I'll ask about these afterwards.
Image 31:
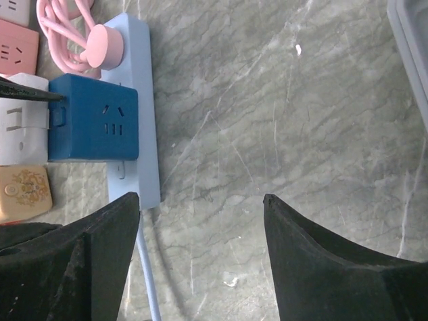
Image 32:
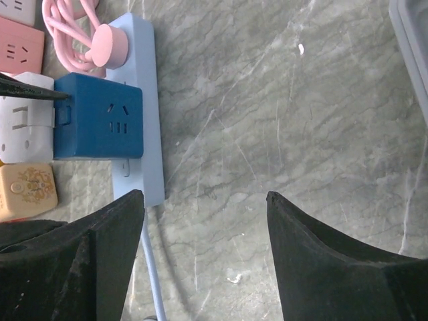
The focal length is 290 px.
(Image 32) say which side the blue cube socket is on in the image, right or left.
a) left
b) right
a)

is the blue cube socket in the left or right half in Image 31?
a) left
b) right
a)

